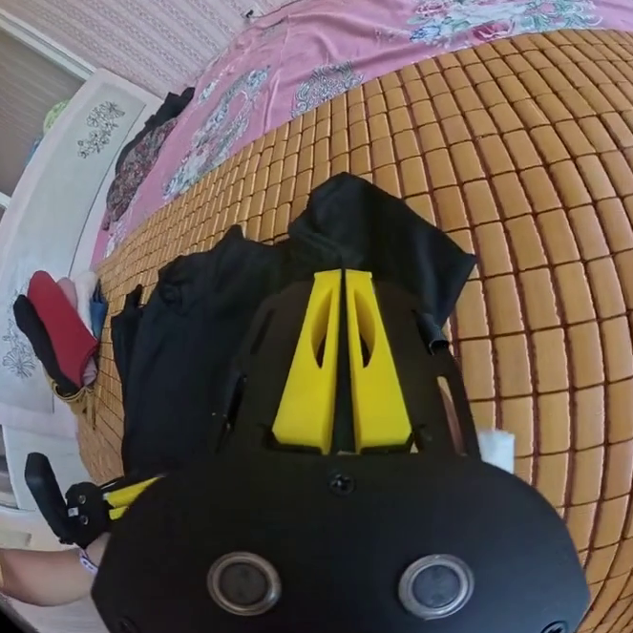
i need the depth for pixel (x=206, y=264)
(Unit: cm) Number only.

34.5

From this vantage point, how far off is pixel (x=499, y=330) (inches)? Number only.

6.0

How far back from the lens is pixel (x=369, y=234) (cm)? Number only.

20.8

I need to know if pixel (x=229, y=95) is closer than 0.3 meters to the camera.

No

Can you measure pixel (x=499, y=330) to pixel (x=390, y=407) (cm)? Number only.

13.4

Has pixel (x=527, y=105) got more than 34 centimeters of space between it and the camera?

No

